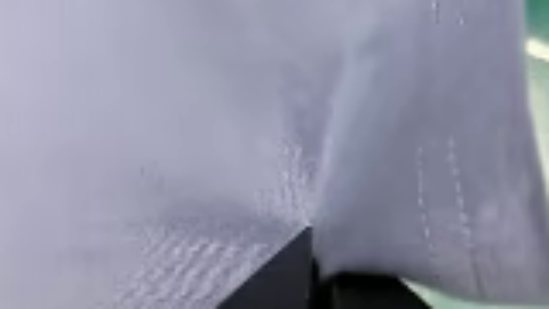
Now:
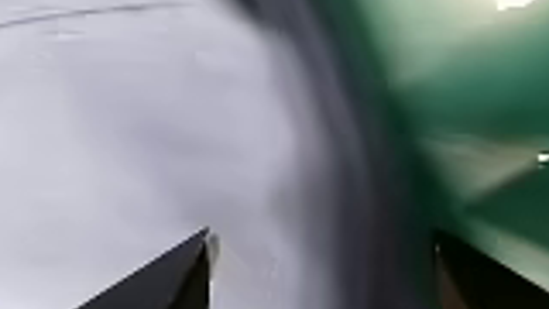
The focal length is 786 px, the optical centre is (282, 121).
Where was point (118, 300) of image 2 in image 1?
on the gripper
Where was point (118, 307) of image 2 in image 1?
on the gripper
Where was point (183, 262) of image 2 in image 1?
on the gripper
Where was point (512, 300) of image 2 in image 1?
on the gripper
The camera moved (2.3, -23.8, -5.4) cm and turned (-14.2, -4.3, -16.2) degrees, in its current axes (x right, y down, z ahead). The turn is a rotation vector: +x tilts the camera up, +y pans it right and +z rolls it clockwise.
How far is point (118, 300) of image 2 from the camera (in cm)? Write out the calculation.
Match in image 1: it moves with the camera, so can't triangulate
Estimated depth ~ 12.9 cm
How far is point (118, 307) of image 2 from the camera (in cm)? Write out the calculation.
Match in image 1: it moves with the camera, so can't triangulate
Estimated depth ~ 12.6 cm
